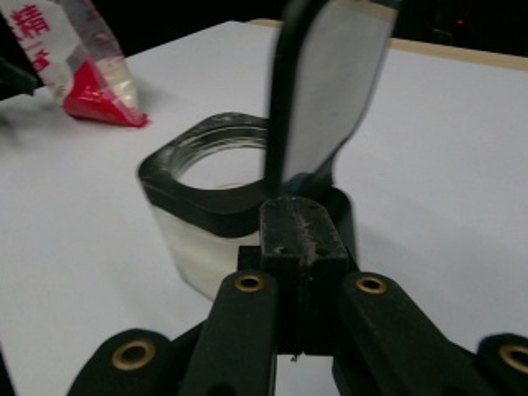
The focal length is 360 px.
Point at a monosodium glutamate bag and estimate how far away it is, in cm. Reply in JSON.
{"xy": [63, 33], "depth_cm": 35.6}
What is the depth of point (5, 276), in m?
0.245
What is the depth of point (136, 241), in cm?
25.3
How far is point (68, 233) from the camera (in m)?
0.270
